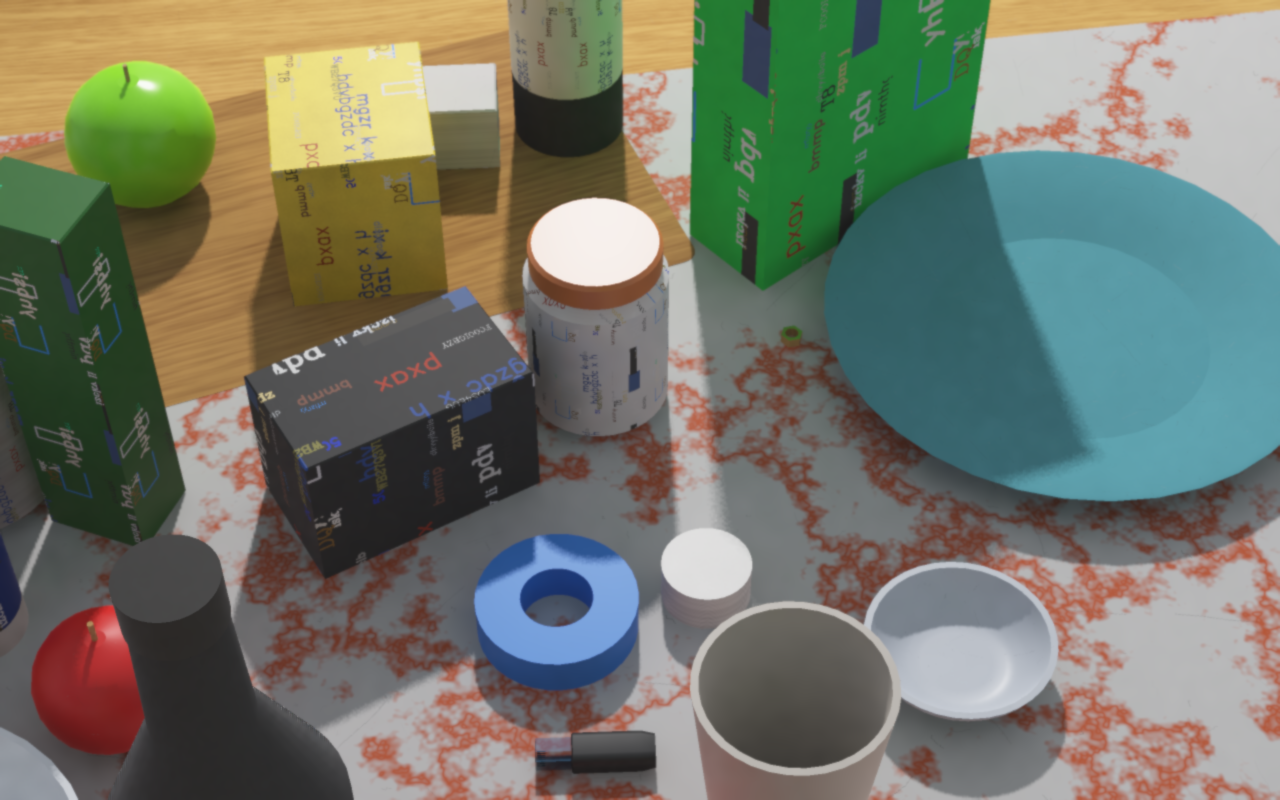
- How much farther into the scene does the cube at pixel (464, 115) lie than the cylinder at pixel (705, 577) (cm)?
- 18.8 centimetres
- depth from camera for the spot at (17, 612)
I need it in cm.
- 91.0 centimetres
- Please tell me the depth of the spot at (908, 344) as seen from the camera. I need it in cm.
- 103.0 centimetres
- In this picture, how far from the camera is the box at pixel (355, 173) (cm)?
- 100.2 centimetres
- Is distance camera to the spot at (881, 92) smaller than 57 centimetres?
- no
